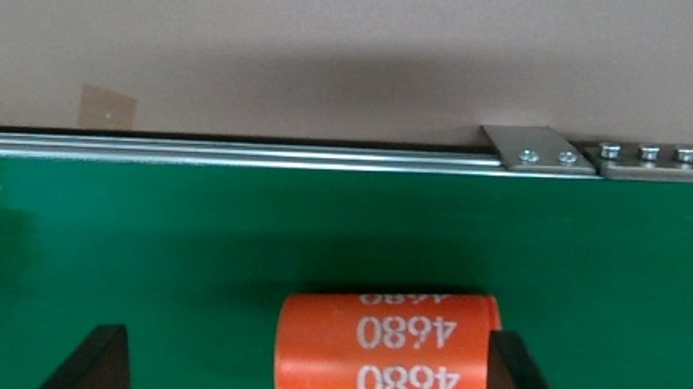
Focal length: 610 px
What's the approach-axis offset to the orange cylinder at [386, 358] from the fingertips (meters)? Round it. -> About 0.05 m.
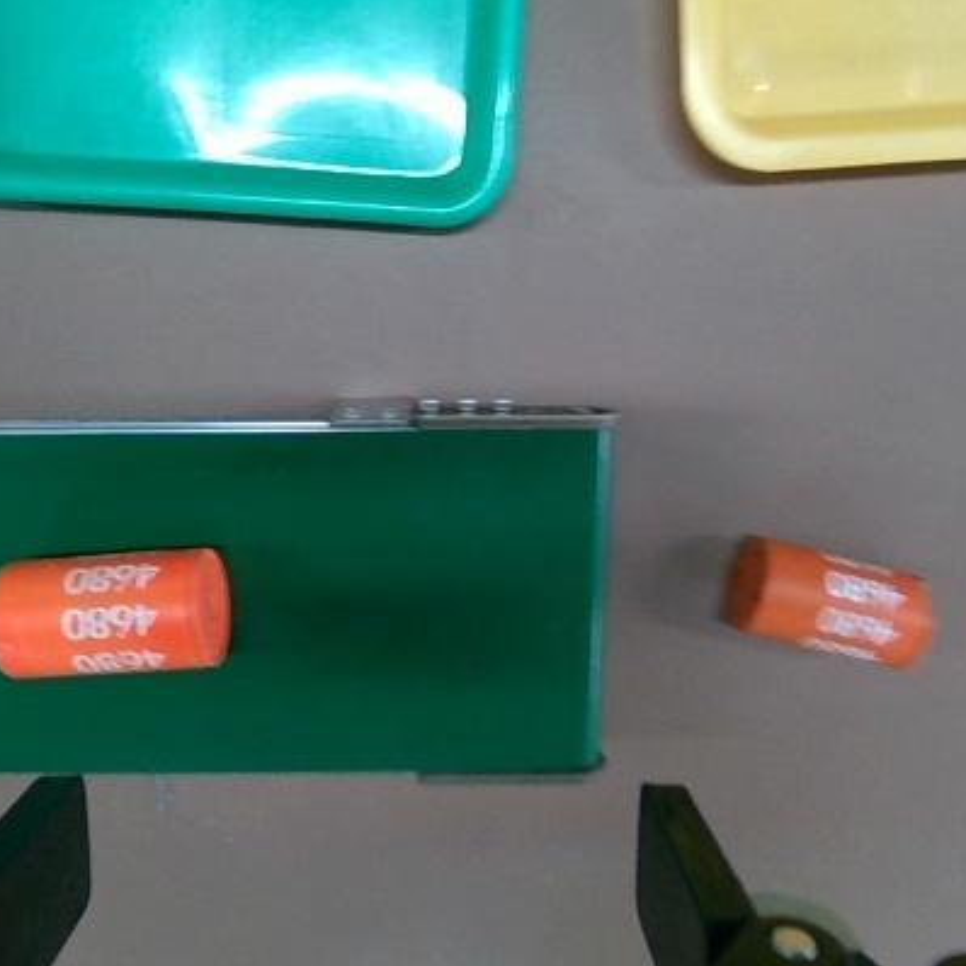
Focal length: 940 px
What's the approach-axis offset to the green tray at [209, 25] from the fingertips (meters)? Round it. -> About 0.26 m.
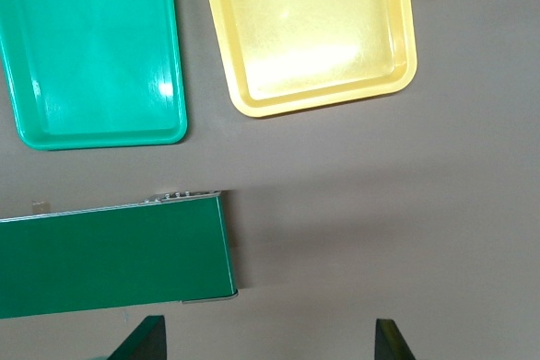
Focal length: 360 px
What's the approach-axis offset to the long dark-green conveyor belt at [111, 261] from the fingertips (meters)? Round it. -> About 0.34 m.
